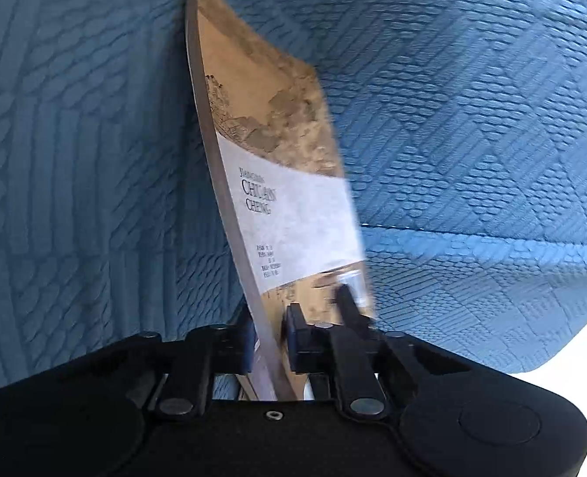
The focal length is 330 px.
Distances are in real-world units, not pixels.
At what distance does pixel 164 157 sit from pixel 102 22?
0.090 meters

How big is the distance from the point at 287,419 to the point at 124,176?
0.490 ft

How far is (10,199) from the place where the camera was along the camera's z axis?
0.315 feet

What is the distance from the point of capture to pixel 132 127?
156mm

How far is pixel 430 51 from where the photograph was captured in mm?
255

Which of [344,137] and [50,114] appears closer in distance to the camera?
[50,114]

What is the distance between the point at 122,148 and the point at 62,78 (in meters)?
0.053

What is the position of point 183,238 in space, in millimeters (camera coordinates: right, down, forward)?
(-74, 0, 213)

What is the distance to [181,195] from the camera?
0.204 meters

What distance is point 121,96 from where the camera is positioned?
0.145 m

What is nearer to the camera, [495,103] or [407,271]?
[495,103]

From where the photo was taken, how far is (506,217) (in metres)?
0.334

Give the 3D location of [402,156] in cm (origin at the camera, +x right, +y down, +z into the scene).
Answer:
(11.9, -8.8, 33.6)

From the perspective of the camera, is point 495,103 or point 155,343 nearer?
point 155,343

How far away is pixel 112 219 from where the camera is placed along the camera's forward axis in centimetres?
15.3

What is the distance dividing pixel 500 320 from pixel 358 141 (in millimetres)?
385

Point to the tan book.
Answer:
[275,154]

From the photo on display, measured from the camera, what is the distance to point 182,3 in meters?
0.163
